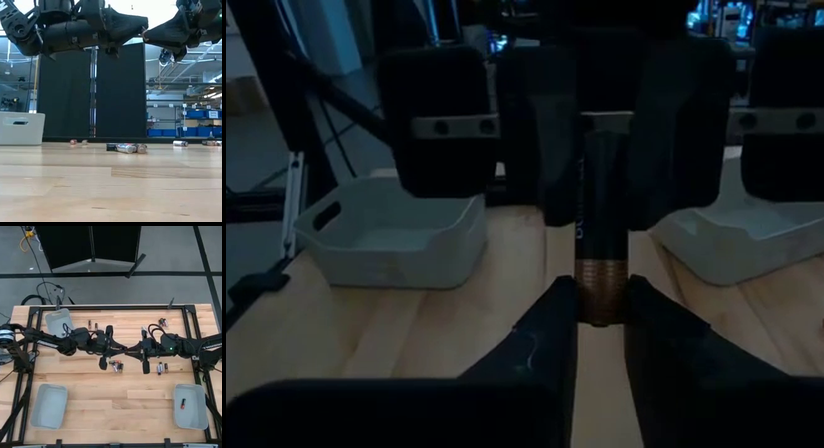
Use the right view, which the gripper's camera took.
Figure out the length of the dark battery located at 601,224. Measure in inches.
1.9 in
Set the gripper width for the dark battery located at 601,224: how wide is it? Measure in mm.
13 mm
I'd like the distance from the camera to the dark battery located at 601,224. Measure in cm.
9.8 cm
